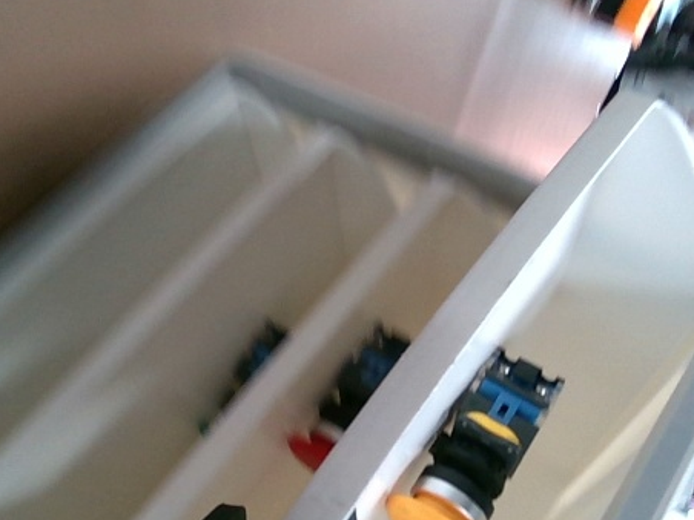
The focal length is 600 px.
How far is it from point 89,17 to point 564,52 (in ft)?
2.628

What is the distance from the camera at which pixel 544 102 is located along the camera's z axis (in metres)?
0.953

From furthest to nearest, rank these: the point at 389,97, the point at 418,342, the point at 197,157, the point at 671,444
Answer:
the point at 389,97, the point at 197,157, the point at 671,444, the point at 418,342

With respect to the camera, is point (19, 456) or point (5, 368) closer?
point (19, 456)

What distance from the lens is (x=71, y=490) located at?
25.4 cm

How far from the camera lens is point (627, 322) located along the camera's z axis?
261 mm

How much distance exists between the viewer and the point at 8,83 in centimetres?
24.7

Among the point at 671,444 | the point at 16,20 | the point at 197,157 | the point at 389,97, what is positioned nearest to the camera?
the point at 671,444

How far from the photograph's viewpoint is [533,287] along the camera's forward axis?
230 mm

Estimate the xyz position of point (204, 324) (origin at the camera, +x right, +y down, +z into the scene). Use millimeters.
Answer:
(-69, 32, 286)

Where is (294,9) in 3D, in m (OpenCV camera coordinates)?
(-0.033, -0.152, 0.374)

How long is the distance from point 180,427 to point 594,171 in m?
0.244

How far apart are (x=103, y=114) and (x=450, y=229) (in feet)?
0.588

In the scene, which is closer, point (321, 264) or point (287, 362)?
point (287, 362)

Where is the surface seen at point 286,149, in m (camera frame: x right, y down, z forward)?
(-0.034, -0.061, 0.336)

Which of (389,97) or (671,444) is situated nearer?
(671,444)

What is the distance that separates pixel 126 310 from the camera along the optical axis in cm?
32.2

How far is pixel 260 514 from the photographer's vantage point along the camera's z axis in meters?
0.282

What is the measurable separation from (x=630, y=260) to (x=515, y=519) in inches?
5.28

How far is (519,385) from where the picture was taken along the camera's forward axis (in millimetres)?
204

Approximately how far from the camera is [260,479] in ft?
0.856

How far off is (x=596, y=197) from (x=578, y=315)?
0.203ft

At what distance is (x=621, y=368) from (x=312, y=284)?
6.91 inches
